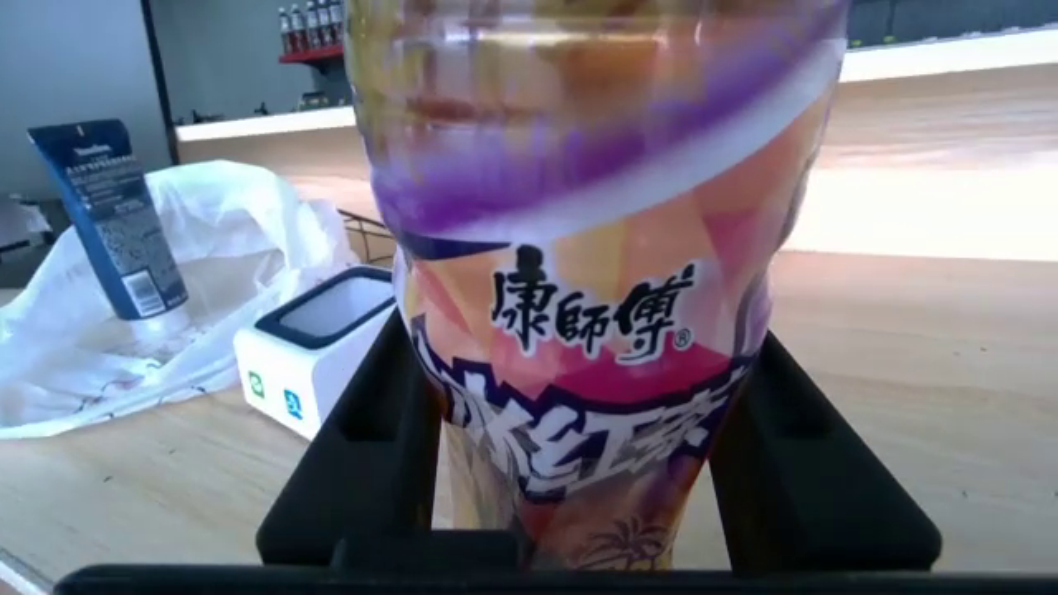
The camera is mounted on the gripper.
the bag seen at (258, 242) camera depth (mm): 584
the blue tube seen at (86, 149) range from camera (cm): 44.5
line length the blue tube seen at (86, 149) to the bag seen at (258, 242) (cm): 17.0
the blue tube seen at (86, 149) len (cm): 17.0
